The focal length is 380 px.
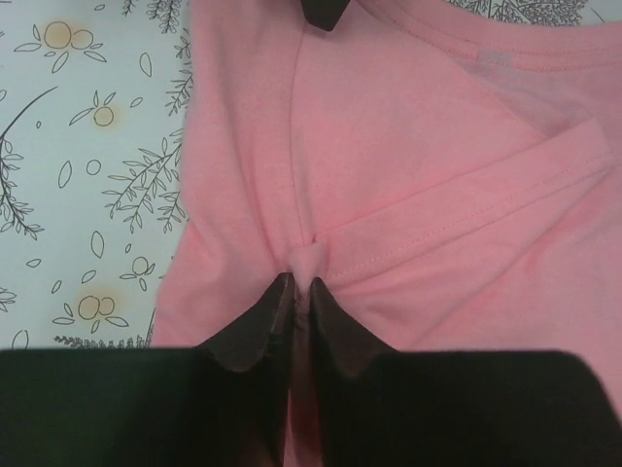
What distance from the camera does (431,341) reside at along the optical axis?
0.508 ft

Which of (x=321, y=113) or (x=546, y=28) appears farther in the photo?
(x=546, y=28)

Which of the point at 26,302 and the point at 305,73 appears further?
the point at 305,73

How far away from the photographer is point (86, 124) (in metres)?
0.157

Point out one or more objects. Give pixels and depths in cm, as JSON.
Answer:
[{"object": "pink t-shirt", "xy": [418, 146], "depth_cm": 16.6}]

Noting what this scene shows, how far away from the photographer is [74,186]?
0.499 ft

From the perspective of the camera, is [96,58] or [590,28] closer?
[96,58]

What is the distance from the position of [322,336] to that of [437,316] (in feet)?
0.272

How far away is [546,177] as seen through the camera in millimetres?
165

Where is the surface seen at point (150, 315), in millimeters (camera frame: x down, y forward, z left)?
(30, 147, 59)

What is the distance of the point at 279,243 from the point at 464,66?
4.84 inches

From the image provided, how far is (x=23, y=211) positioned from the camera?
148mm

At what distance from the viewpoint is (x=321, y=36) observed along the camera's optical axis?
0.171 m

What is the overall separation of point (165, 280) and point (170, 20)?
11.5 cm

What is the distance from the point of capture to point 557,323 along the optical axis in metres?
0.162

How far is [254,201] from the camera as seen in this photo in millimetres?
154

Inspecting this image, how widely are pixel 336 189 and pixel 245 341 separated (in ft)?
0.300

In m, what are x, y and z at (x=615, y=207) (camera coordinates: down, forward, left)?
(-0.013, 0.173, -0.143)
